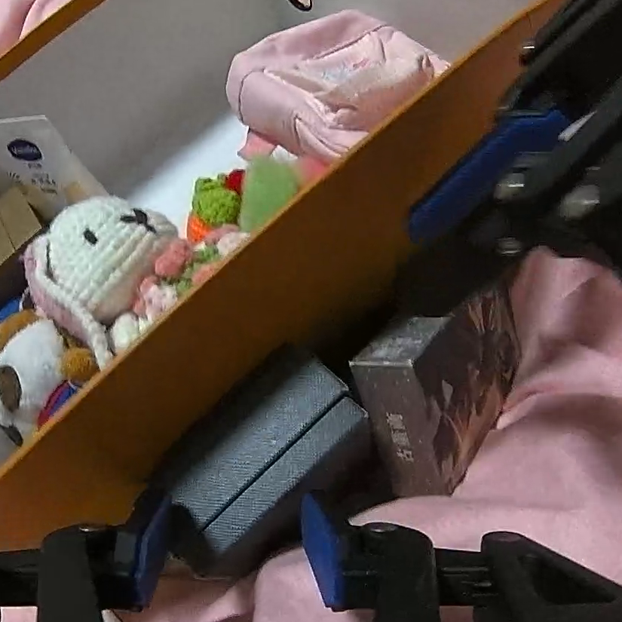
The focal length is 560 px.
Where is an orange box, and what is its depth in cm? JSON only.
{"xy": [260, 313], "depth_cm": 16.2}
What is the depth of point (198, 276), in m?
0.19
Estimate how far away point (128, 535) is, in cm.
11.3
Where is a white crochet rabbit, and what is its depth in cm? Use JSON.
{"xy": [103, 260], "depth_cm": 20.7}
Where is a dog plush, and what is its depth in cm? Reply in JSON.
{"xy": [28, 372], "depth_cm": 22.0}
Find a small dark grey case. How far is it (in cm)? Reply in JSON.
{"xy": [260, 448], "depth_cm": 16.4}
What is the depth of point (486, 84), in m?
0.16
